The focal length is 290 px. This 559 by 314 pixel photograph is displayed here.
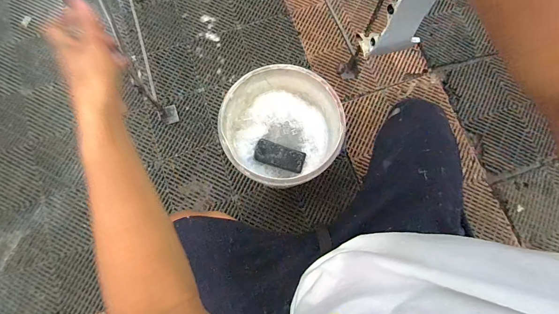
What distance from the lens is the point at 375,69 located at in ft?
3.414

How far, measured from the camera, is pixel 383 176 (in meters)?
0.611

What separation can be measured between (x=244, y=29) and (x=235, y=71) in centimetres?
17.0

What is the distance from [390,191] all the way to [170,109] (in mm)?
767

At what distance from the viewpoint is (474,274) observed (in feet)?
0.954

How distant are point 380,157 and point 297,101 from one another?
0.305 meters

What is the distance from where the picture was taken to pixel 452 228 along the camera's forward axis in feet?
1.780

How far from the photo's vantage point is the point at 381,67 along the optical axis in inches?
41.03

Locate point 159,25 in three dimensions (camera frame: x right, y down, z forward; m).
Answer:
(-0.449, -0.491, 1.075)

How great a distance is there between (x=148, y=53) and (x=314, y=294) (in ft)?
3.249

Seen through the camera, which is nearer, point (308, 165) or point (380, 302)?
point (380, 302)

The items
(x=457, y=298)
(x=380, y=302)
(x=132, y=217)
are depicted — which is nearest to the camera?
(x=457, y=298)

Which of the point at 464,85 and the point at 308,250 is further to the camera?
the point at 464,85

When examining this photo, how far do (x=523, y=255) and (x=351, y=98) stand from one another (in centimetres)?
80.8

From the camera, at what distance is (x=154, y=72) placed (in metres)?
1.018

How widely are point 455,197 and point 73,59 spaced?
2.144 ft

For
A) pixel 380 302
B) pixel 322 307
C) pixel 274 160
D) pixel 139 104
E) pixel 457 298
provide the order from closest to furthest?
pixel 457 298
pixel 380 302
pixel 322 307
pixel 274 160
pixel 139 104

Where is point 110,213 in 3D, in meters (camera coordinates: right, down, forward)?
(-0.181, 0.060, 0.308)

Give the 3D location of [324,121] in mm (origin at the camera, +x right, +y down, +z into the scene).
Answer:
(128, -102, 814)

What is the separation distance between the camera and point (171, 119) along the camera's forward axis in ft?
3.250

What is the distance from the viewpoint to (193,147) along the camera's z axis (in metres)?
0.977

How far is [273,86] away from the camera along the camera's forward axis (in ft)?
2.546

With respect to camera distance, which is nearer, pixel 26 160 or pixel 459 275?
pixel 459 275
